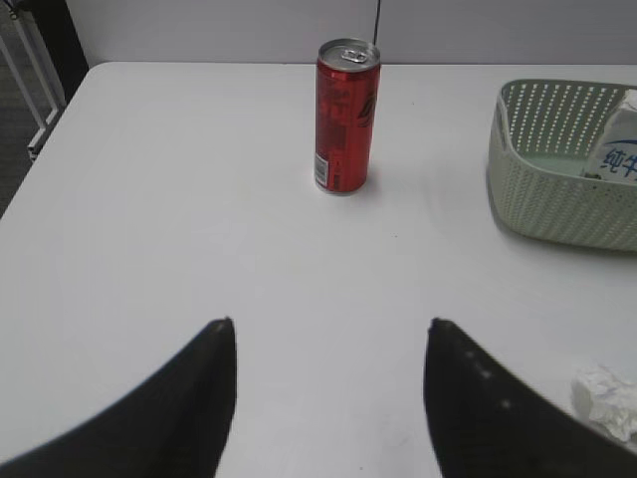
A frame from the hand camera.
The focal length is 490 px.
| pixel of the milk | column 618, row 150 |
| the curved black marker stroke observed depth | Not in view. |
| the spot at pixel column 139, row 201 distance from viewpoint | 51.2 centimeters. |
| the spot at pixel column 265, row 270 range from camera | 44.9 centimeters. |
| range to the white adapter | Not in view. |
